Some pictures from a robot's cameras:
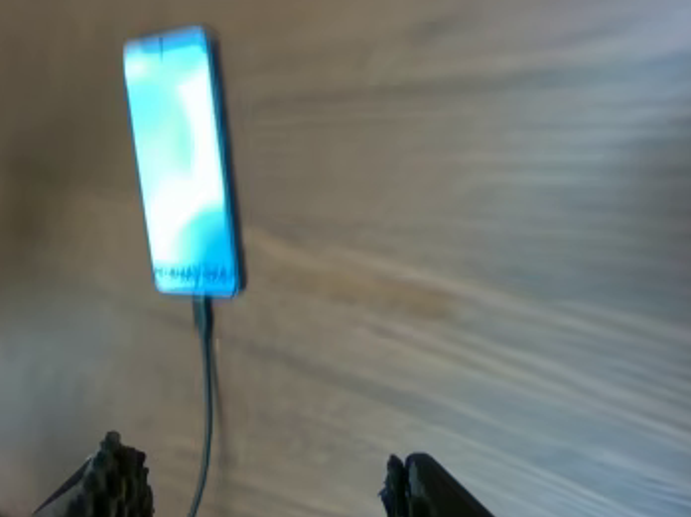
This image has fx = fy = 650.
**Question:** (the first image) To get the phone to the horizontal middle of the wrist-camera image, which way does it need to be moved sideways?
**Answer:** right

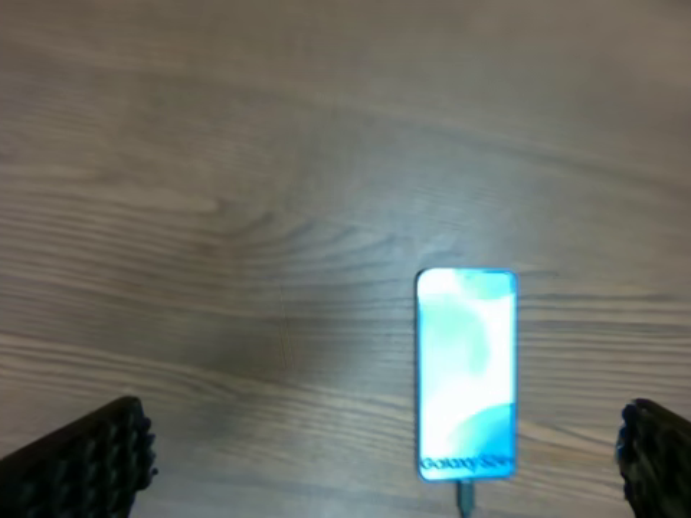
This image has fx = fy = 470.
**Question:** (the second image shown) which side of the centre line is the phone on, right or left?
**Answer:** right

